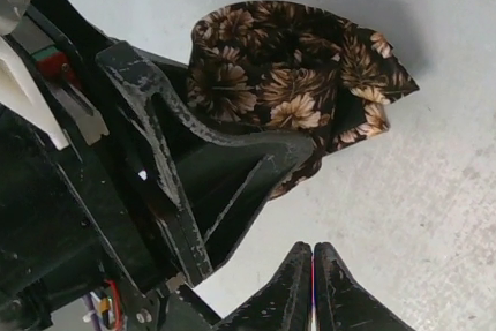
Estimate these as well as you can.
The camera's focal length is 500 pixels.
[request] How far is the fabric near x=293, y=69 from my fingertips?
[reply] 9.5 centimeters
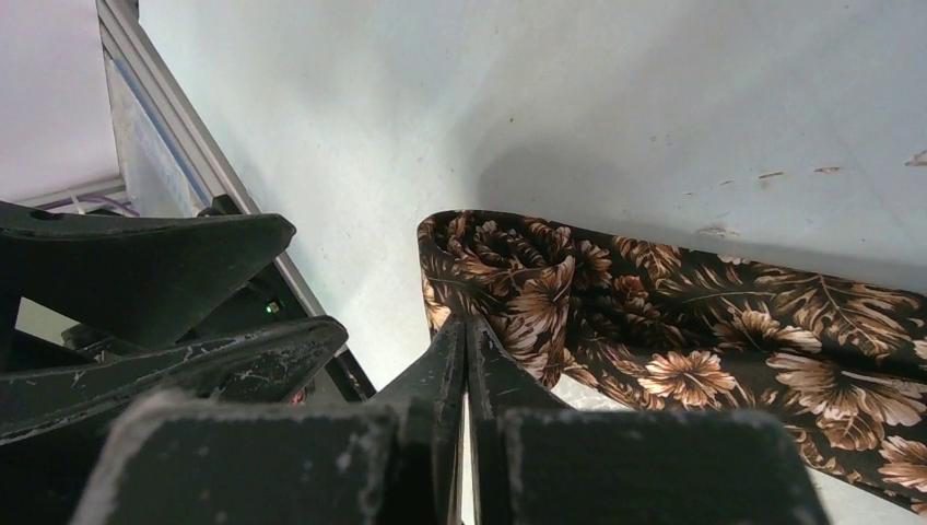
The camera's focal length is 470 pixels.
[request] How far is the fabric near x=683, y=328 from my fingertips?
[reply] 6.7 centimeters
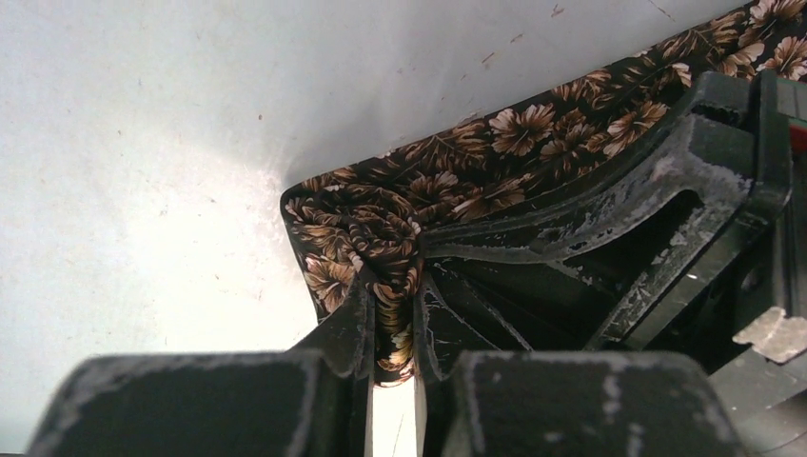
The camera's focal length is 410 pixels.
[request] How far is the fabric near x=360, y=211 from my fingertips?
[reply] 2.8 centimeters
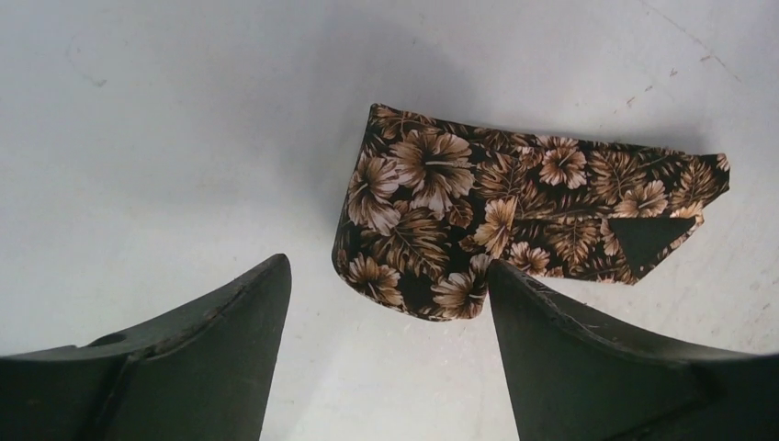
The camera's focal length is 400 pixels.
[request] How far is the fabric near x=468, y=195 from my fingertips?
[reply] 4.2 centimeters
